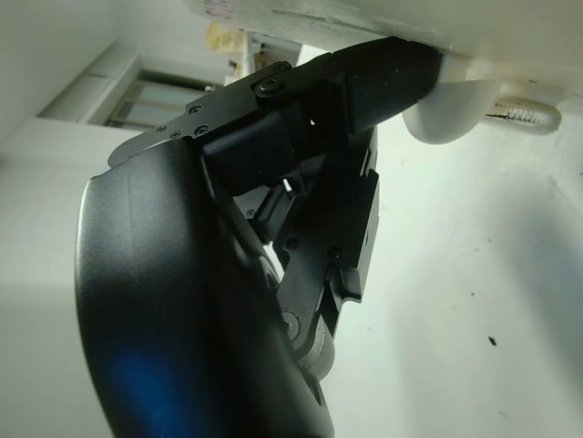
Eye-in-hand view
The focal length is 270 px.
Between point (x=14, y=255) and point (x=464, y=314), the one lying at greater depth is point (x=14, y=255).
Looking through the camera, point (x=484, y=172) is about thirteen centimetres away.
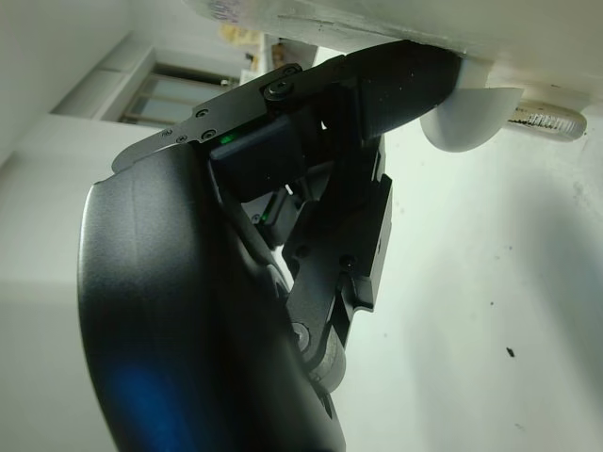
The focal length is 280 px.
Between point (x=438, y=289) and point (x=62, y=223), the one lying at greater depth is point (x=62, y=223).
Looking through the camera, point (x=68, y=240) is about two hundred nine centimetres away.
